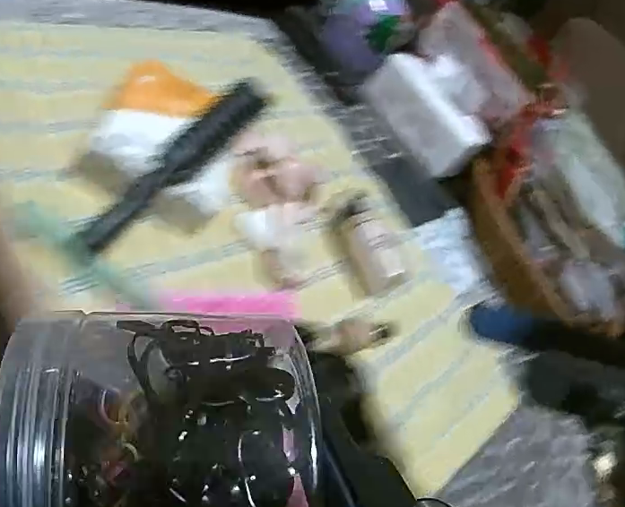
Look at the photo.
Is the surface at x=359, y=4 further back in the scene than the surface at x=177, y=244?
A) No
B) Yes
B
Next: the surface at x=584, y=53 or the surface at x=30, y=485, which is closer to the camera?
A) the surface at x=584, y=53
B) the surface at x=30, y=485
B
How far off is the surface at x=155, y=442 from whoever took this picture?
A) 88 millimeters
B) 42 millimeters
A
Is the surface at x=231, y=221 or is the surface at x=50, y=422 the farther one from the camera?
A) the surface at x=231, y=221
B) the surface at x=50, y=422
A
